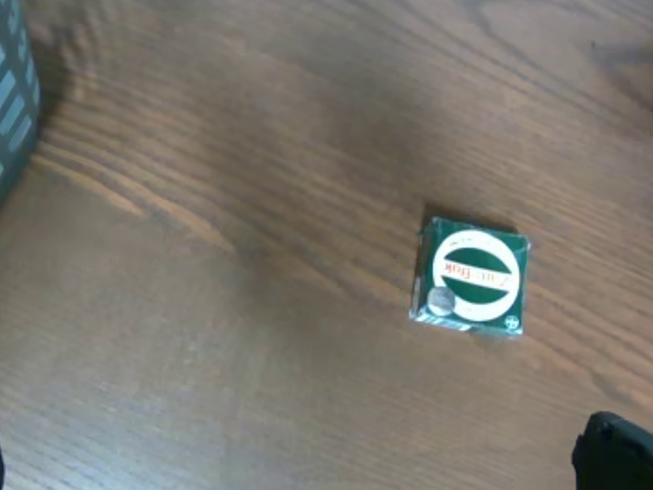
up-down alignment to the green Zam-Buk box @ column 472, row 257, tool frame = 10.0 centimetres down
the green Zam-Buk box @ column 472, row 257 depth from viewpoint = 36.6 centimetres
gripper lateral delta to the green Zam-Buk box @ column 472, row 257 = 11.6 centimetres right
